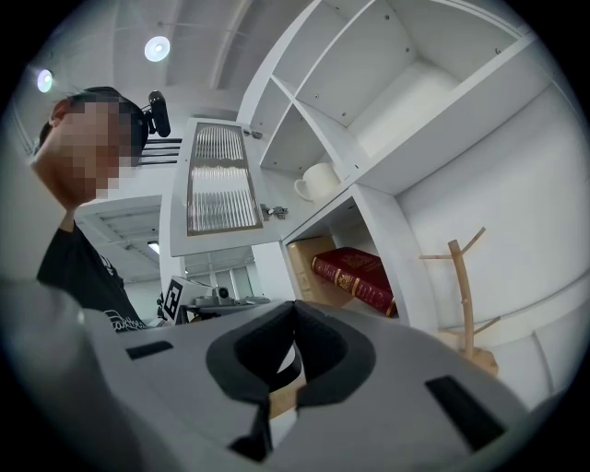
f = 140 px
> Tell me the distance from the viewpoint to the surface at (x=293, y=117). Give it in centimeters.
Approx. 35.3 cm
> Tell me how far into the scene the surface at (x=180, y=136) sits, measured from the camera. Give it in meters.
Approx. 1.916 m
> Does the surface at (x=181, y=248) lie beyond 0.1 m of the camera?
Yes
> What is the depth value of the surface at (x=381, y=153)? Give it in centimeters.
Approx. 16.7 cm
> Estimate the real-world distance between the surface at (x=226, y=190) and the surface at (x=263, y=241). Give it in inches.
Approx. 8.0 in
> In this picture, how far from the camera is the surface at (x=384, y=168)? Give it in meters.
Approx. 0.190 m
